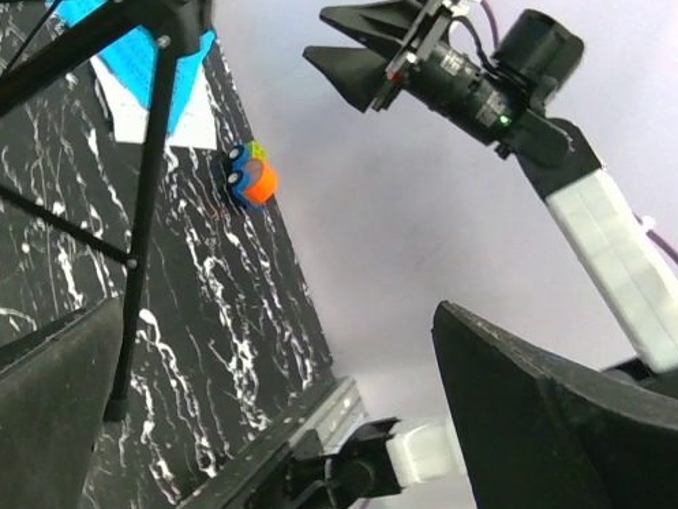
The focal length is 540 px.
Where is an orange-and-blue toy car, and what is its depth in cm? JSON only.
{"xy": [253, 180], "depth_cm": 74.4}
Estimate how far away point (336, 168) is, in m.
0.864
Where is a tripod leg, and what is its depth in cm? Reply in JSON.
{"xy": [167, 62], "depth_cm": 27.8}
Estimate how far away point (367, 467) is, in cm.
56.5
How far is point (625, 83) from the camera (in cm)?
67.3
